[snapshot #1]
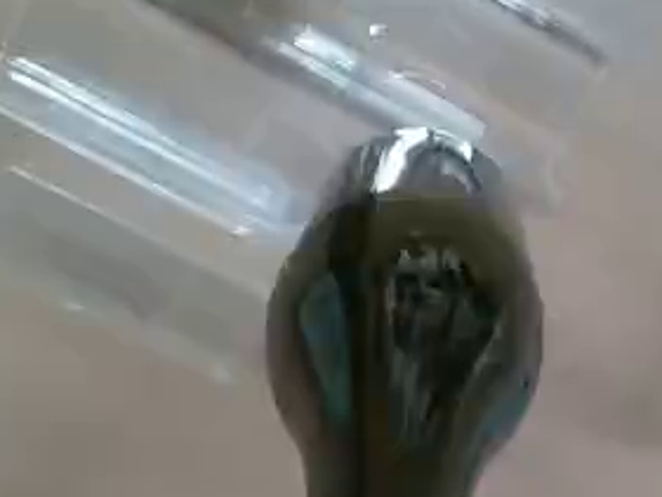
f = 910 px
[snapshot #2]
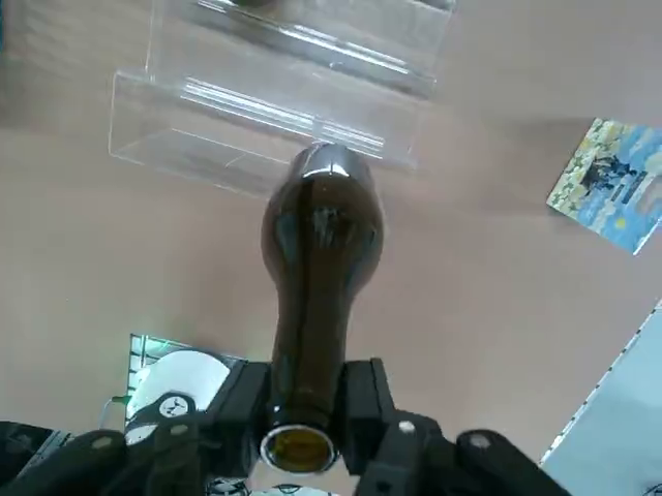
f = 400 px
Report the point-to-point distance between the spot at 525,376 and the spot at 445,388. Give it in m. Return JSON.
{"estimate_m": 0.134}
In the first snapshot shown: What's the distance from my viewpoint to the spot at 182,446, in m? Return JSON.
{"estimate_m": 0.629}
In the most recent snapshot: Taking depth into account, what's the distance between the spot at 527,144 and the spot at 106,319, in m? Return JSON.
{"estimate_m": 0.673}
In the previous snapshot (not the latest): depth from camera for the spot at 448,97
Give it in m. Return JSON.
{"estimate_m": 0.570}
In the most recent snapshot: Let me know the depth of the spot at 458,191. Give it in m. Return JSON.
{"estimate_m": 0.541}
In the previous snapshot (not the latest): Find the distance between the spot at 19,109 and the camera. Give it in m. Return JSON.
{"estimate_m": 0.587}
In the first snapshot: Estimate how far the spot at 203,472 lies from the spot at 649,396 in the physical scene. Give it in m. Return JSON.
{"estimate_m": 0.313}
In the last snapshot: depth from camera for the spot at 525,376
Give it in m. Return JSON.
{"estimate_m": 0.672}
